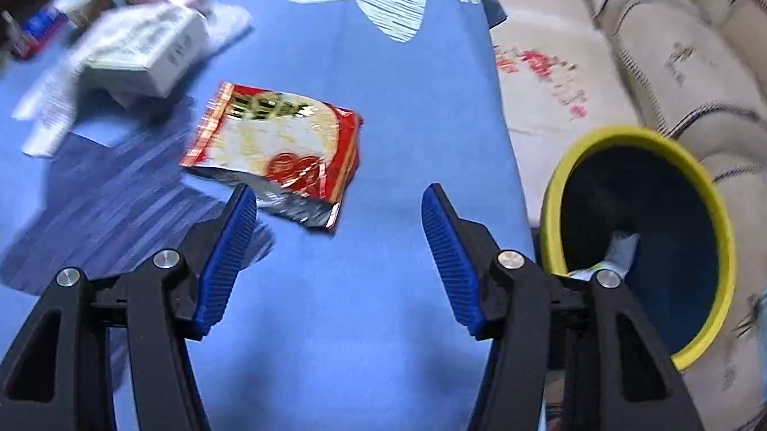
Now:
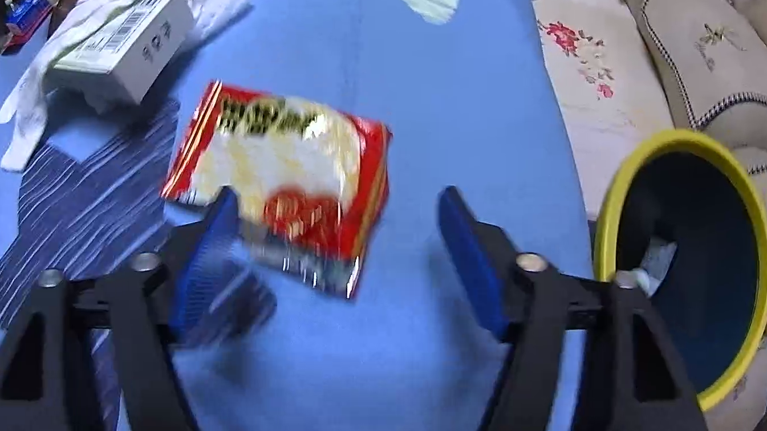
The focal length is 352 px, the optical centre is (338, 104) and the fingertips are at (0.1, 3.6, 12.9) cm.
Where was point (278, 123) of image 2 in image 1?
[276, 111]
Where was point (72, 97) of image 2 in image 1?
[98, 94]
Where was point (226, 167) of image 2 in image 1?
[236, 143]
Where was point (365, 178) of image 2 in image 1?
[341, 147]
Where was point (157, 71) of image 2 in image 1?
[180, 73]
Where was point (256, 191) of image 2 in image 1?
[260, 158]
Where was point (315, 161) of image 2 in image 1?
[304, 136]
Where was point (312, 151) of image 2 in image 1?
[302, 129]
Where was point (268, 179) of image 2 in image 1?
[269, 149]
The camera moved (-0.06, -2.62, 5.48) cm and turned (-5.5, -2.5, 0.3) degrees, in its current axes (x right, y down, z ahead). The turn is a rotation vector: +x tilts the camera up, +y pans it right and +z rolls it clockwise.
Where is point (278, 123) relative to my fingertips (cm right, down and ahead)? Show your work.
In image 1: (276, 111)
Lens distortion: small
Without the rotation = (276, 111) rotated by (5.5, 2.5, -0.3) degrees = (292, 78)
Disparity in y = 78 − 123 = -45 px
Pixels from centre = 78 − 104 = -26 px
Depth = (focal length × move down − pixels from centre × move ahead) / disparity = (352 × (-2.62) − (-26) × 5.48) / (-45) = (-922.24 − (-142.48)) / (-45) = -779.76 / (-45) = 17.3 cm
Right of the camera = (x − centre x) × depth / focal length = (278 − 338) × 17.3 / 352 = -2.9 cm
Down from the camera = (y − centre y) × depth / focal length = (123 − 104) × 17.3 / 352 = 0.9 cm
Offset = (right, down, depth) − fingertips = (-2.9, 0.9, 17.3) − (0.1, 3.6, 12.9) = (-3.0, -2.7, 4.4) cm
Is that point where the fingertips would close? no
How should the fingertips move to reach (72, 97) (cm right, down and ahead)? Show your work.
In image 1: (98, 94)
Lens distortion: too large to triangulate
Estimated depth ≈ 22.3 cm
Right of the camera ≈ -21.5 cm
Down from the camera ≈ -0.6 cm
Offset = (right, down, depth) − fingertips = (-21.5, -0.6, 22.3) − (0.1, 3.6, 12.9) = (-21.6, -4.2, 9.4) cm
Is that point where the fingertips would close? no
